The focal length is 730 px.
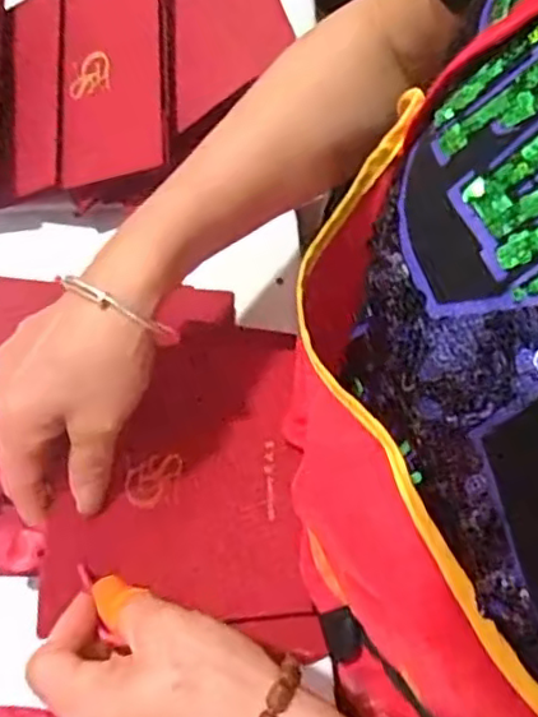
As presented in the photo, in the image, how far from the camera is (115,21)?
1.744ft

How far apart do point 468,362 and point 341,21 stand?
229mm

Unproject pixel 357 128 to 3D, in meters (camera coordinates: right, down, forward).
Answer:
(0.043, -0.112, 0.340)

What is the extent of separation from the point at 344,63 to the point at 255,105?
47 millimetres

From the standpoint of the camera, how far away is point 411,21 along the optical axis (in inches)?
12.56

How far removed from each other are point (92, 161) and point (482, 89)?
0.436 meters

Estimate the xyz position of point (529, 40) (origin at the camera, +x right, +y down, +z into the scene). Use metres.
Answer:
(0.067, -0.081, 0.177)

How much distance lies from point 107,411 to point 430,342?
7.01 inches

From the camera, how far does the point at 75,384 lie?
1.047 feet

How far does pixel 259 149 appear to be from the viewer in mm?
328

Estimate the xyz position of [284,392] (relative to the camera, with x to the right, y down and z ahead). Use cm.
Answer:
(0.9, 1.7, 42.0)

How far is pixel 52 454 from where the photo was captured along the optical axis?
33.8 centimetres

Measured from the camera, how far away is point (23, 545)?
0.372m

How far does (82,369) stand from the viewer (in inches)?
12.53

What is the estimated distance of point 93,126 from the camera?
558mm

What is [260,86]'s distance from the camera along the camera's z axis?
0.346 metres
